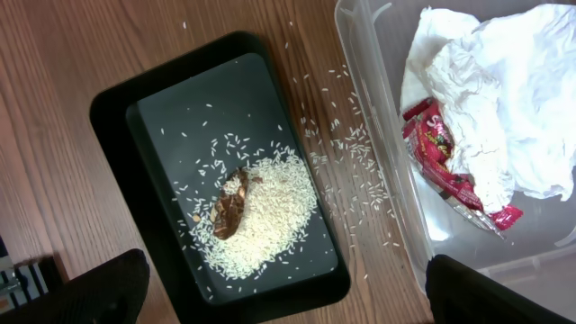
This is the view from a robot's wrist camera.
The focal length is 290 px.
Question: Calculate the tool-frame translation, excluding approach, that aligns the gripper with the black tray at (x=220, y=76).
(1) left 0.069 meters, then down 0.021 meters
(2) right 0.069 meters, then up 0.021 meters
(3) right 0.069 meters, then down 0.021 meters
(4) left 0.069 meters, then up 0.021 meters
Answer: (4) left 0.069 meters, then up 0.021 meters

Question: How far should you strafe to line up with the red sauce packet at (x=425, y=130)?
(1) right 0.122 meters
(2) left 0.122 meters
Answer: (1) right 0.122 meters

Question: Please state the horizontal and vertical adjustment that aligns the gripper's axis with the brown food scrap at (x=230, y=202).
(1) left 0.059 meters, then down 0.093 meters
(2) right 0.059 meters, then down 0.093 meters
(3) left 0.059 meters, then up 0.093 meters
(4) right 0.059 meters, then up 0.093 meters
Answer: (1) left 0.059 meters, then down 0.093 meters

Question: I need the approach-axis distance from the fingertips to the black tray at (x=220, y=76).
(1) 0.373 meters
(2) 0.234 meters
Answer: (2) 0.234 meters

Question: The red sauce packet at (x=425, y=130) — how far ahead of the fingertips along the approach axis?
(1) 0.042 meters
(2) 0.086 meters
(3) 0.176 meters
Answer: (3) 0.176 meters

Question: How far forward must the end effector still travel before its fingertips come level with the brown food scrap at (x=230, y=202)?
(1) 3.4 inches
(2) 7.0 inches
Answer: (2) 7.0 inches

